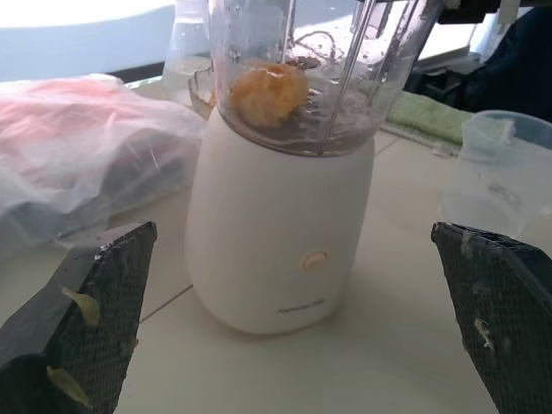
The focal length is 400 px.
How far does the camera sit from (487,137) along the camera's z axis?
1.267 ft

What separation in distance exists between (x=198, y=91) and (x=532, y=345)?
0.528 m

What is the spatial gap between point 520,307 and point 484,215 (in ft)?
1.343

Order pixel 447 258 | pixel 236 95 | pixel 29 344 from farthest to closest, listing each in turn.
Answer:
pixel 236 95 → pixel 447 258 → pixel 29 344

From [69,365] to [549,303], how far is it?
3.02 inches

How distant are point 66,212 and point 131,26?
57.8 centimetres

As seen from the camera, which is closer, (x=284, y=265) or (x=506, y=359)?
(x=506, y=359)

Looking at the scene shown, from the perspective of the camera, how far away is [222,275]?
281mm

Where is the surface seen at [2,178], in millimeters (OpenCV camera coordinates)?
(-223, -23, 314)

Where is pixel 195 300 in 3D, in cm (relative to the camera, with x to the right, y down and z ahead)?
(-6.5, 7.6, 32.2)

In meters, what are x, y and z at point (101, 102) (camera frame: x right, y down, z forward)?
(-0.190, -0.114, 0.424)

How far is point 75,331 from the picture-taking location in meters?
0.062

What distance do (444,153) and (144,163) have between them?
0.417m

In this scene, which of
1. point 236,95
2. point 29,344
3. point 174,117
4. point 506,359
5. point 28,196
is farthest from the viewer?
point 174,117

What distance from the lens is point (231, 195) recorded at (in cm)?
25.3

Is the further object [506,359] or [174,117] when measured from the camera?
[174,117]

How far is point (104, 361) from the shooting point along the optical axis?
2.76 inches

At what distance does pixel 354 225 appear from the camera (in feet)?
0.928

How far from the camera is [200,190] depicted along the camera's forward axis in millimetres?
269

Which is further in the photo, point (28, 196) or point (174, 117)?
point (174, 117)

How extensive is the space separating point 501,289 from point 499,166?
370mm

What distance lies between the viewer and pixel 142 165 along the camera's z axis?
0.363m

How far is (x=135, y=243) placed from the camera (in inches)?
3.45
